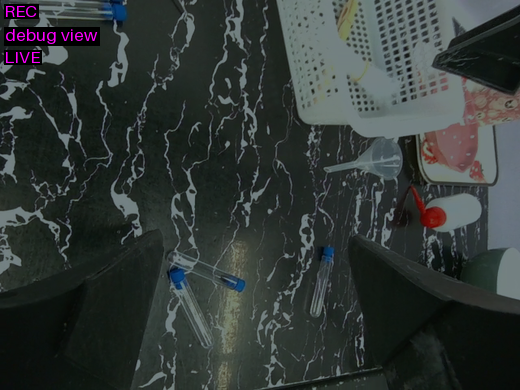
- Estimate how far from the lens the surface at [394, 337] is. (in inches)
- Approx. 4.0 inches.
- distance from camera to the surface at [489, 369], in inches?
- Approx. 2.5 inches.
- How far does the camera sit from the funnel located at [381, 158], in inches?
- Approx. 17.1 inches.
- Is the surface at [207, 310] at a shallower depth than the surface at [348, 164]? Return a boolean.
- True
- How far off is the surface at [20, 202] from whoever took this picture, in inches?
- Approx. 9.2 inches.
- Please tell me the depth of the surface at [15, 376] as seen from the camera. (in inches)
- Approx. 2.4 inches.
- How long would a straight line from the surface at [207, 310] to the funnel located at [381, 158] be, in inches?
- Approx. 11.8 inches.
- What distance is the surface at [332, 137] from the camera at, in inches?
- Approx. 17.2 inches.
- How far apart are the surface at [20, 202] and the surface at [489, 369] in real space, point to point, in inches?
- Approx. 11.2 inches.
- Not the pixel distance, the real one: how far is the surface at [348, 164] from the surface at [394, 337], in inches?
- Approx. 13.8 inches.
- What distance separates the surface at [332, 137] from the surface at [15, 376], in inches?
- Approx. 16.5 inches.
